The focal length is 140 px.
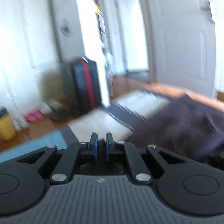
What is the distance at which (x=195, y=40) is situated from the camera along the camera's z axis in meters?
1.210

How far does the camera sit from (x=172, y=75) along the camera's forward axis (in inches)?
65.91

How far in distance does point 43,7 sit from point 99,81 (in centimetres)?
124.8

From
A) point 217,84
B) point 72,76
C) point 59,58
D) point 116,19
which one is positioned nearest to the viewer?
point 72,76

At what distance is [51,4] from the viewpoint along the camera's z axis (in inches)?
50.06

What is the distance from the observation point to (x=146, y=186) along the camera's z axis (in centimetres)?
5.7

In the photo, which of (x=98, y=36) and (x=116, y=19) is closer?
(x=98, y=36)

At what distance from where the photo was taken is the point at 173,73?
1.647 metres

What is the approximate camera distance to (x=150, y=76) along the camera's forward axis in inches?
77.45

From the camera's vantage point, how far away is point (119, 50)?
2.635 meters

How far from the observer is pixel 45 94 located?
1.621 m

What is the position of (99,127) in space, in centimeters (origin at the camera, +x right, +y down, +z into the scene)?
(-3.4, 4.1, 38.4)

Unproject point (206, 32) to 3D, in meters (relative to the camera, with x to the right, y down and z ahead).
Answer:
(0.989, -0.789, 1.055)

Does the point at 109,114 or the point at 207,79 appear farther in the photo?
the point at 207,79

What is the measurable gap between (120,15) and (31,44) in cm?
180.7

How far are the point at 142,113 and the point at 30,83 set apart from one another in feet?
4.886

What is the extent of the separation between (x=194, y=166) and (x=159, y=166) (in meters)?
0.020

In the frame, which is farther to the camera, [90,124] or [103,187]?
[90,124]

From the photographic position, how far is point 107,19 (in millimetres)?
2300

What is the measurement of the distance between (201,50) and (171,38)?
1.300ft

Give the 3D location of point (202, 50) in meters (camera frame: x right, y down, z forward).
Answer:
(0.982, -0.630, 1.201)

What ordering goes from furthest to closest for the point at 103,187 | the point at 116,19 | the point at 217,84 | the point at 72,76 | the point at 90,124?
1. the point at 116,19
2. the point at 217,84
3. the point at 72,76
4. the point at 90,124
5. the point at 103,187

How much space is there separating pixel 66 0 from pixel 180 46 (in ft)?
4.336
